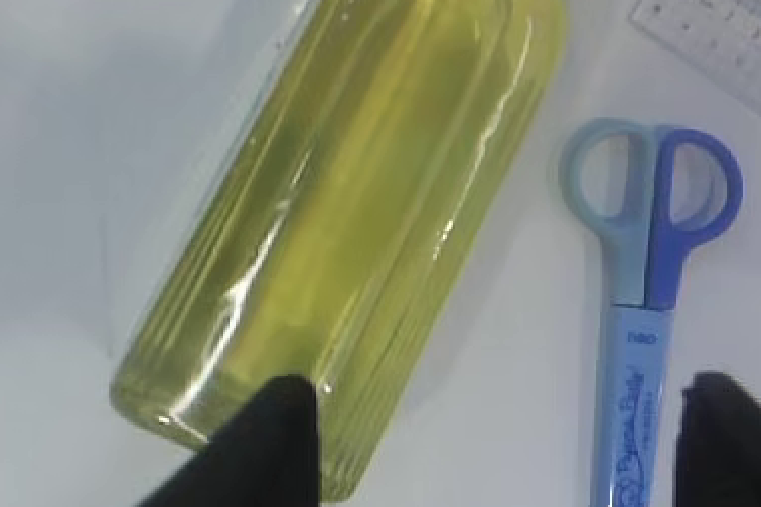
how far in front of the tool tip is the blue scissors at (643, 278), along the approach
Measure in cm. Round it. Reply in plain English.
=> The approach-axis offset between the TCP and the blue scissors at (643, 278) is 16 cm.
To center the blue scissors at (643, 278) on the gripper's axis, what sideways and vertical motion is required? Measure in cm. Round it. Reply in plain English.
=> The alignment correction needed for the blue scissors at (643, 278) in the gripper's own frame is 4 cm to the right and 6 cm down.
